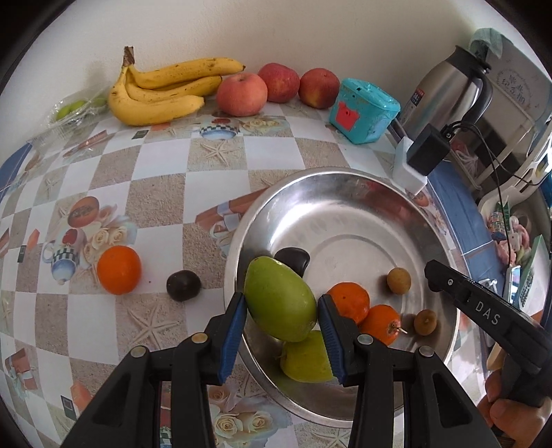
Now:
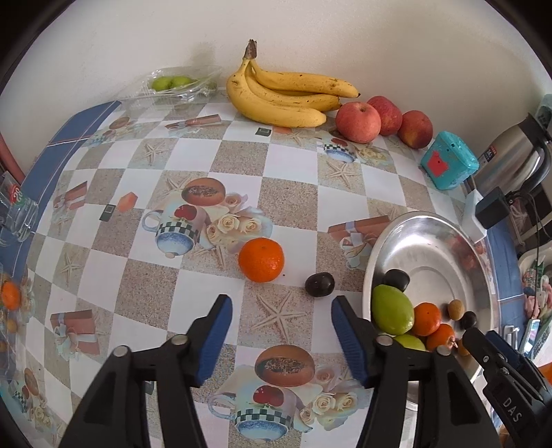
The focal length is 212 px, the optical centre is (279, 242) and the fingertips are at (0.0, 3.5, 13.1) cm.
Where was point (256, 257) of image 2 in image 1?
[108, 268]
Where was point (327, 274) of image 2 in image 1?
[184, 272]
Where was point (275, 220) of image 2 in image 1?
[139, 223]
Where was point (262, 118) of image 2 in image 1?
[139, 120]
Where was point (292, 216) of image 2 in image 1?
[156, 214]
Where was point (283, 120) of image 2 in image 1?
[158, 116]
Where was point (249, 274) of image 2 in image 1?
[108, 288]
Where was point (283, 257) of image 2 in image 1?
[139, 262]
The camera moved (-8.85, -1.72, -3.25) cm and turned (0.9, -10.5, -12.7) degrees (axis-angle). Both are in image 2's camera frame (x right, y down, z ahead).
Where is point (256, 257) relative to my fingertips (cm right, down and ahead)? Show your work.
Match in image 1: (108, 268)
Lens distortion: too large to triangulate
Depth ≈ 17.2 cm
Right of the camera = (x - centre x) × depth / focal length = (256 - 279) × 17.2 / 212 = -1.9 cm
Down from the camera = (y - centre y) × depth / focal length = (257 - 242) × 17.2 / 212 = 1.2 cm
From the fingertips = (right, down, depth) - fingertips = (-1.9, 1.2, 17.2) - (0.0, 3.5, 13.1) = (-1.9, -2.3, 4.1) cm
Between the fingers? no
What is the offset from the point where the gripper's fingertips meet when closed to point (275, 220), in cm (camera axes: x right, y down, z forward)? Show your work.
Match in image 1: (139, 223)
Lens distortion: too large to triangulate
Depth ≈ 22.4 cm
Right of the camera = (x - centre x) × depth / focal length = (275 - 279) × 22.4 / 212 = -0.4 cm
Down from the camera = (y - centre y) × depth / focal length = (220 - 242) × 22.4 / 212 = -2.3 cm
From the fingertips = (right, down, depth) - fingertips = (-0.4, -2.3, 22.4) - (0.0, 3.5, 13.1) = (-0.4, -5.8, 9.3) cm
Between the fingers? no
